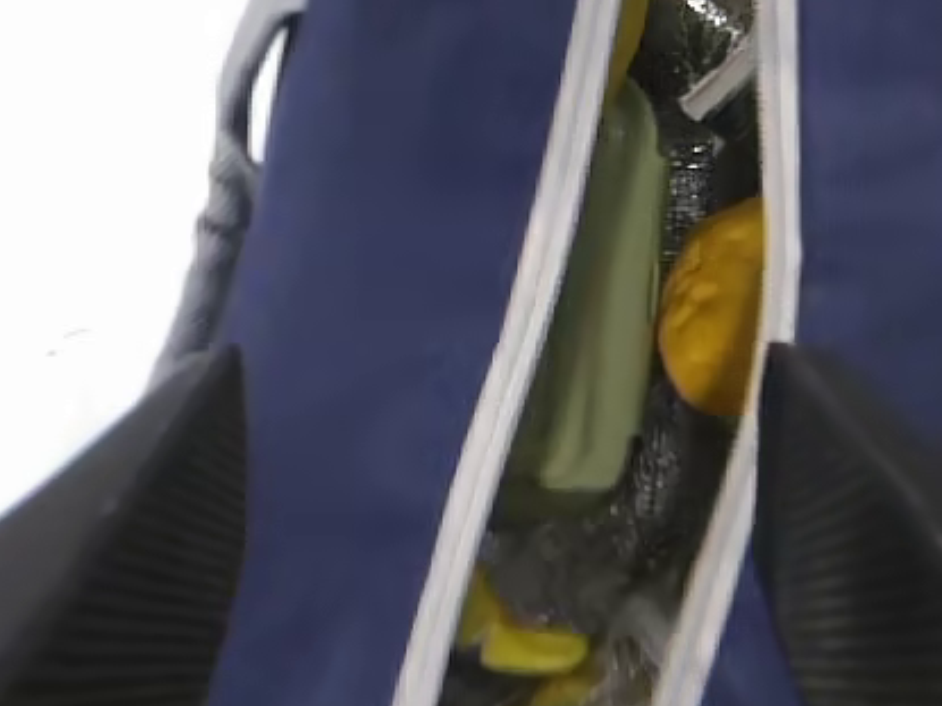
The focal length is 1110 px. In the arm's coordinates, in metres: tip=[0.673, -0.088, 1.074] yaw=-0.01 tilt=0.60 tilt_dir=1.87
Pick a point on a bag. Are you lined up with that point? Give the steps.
Bag: pixel (421, 144)
Where the gripper would land if lowered straight down: (626, 377)
Offset right in the picture ≈ -0.027 m
Offset up in the picture ≈ 0.046 m
Picture right, in the arm's axes = (cos(yaw), sin(yaw)) = (cos(-0.01), sin(-0.01)) = (1.000, -0.010)
Picture up, in the arm's axes = (-sin(yaw), cos(yaw)) = (0.010, 1.000)
Move = offset right * picture right + offset up * picture up = -0.027 * (1.000, -0.010) + 0.046 * (0.010, 1.000) = (-0.027, 0.046) m
New position = tip + move = (0.673, -0.088) + (-0.027, 0.046) = (0.646, -0.042) m
Length of the move = sqrt((-0.027)^2 + 0.046^2) = 0.053 m
Lined up (within 0.02 m)? 0.053 >= 0.02, so no
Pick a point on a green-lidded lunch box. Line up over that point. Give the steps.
Green-lidded lunch box: pixel (602, 305)
Where the gripper would land if lowered straight down: (626, 377)
Offset right in the picture ≈ -0.007 m
Offset up in the picture ≈ 0.021 m
Picture right, in the arm's axes = (cos(yaw), sin(yaw)) = (cos(-0.01), sin(-0.01)) = (1.000, -0.010)
Picture up, in the arm's axes = (-sin(yaw), cos(yaw)) = (0.010, 1.000)
Move = offset right * picture right + offset up * picture up = -0.007 * (1.000, -0.010) + 0.021 * (0.010, 1.000) = (-0.007, 0.021) m
New position = tip + move = (0.673, -0.088) + (-0.007, 0.021) = (0.666, -0.067) m
Length of the move = sqrt((-0.007)^2 + 0.021^2) = 0.022 m
Lined up already (within 0.02 m)? 0.022 >= 0.02, so no
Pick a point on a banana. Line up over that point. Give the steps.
Banana: pixel (534, 645)
Where the gripper would land if lowered straight down: (626, 377)
Offset right in the picture ≈ -0.023 m
Offset up in the picture ≈ -0.065 m
Picture right, in the arm's axes = (cos(yaw), sin(yaw)) = (cos(-0.01), sin(-0.01)) = (1.000, -0.010)
Picture up, in the arm's axes = (-sin(yaw), cos(yaw)) = (0.010, 1.000)
Move = offset right * picture right + offset up * picture up = -0.023 * (1.000, -0.010) + (-0.065) * (0.010, 1.000) = (-0.024, -0.065) m
New position = tip + move = (0.673, -0.088) + (-0.024, -0.065) = (0.649, -0.153) m
Length of the move = sqrt((-0.024)^2 + (-0.065)^2) = 0.069 m
Lined up already (within 0.02 m)? 0.069 >= 0.02, so no
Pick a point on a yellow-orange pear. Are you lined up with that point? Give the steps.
Yellow-orange pear: pixel (716, 309)
Where the gripper would land if lowered straight down: (626, 377)
Offset right in the picture ≈ 0.026 m
Offset up in the picture ≈ 0.019 m
Picture right, in the arm's axes = (cos(yaw), sin(yaw)) = (cos(-0.01), sin(-0.01)) = (1.000, -0.010)
Picture up, in the arm's axes = (-sin(yaw), cos(yaw)) = (0.010, 1.000)
Move = offset right * picture right + offset up * picture up = 0.026 * (1.000, -0.010) + 0.019 * (0.010, 1.000) = (0.026, 0.019) m
New position = tip + move = (0.673, -0.088) + (0.026, 0.019) = (0.699, -0.069) m
Length of the move = sqrt(0.026^2 + 0.019^2) = 0.032 m
Lined up (within 0.02 m)? 0.032 >= 0.02, so no
